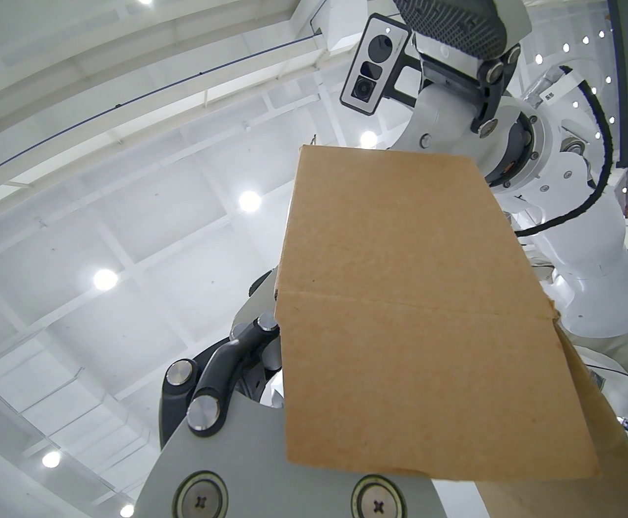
point (75, 198) z distance from camera (m)	3.0
lens-to-point (238, 243) distance (m)	3.7
d(point (75, 198), point (123, 501)) (m)	5.3
range offset point (243, 296) behind point (229, 187) (m)	0.5
range to point (123, 501) (m)	3.8
distance from camera to point (86, 230) (m)	3.1
true distance point (229, 187) to point (86, 230) (m)	2.1
